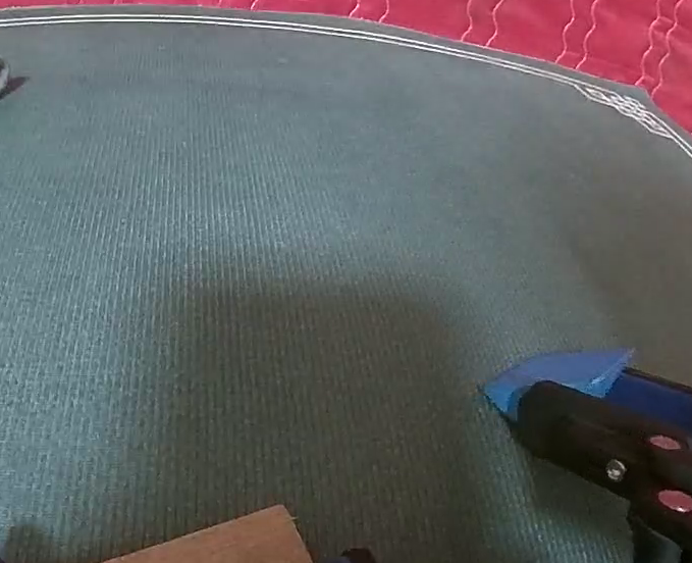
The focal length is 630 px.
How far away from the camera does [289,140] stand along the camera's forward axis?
0.883 ft

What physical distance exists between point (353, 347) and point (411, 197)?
9.5 centimetres

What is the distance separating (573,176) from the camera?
0.322m

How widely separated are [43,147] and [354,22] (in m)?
0.288

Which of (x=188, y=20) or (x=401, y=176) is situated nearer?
(x=401, y=176)

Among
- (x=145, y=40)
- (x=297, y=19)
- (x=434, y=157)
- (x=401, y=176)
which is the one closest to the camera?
(x=401, y=176)

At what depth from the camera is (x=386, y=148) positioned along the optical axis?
0.285 meters

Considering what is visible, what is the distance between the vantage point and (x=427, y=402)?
6.70 inches

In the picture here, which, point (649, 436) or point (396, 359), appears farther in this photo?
point (396, 359)

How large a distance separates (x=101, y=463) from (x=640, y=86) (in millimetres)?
602

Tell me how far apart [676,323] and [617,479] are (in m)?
0.147

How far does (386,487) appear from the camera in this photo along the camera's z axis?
0.477 feet

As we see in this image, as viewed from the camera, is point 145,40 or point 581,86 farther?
point 581,86

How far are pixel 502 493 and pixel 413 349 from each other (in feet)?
0.167

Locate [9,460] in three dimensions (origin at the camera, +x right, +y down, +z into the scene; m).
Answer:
(-0.076, 0.040, 0.123)

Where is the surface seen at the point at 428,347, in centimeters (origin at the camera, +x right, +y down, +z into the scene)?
(2.5, 1.9, 18.8)

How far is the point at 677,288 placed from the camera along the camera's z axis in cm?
26.6

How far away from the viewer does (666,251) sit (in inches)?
11.46

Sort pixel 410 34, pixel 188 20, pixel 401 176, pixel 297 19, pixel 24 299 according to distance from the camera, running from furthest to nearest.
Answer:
pixel 410 34 > pixel 297 19 > pixel 188 20 > pixel 401 176 > pixel 24 299

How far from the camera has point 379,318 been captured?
19.2cm

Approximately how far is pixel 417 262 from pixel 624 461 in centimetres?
11.2

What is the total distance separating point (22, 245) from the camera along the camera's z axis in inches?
7.11

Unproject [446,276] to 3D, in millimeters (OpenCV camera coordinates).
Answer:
(35, -2, 218)
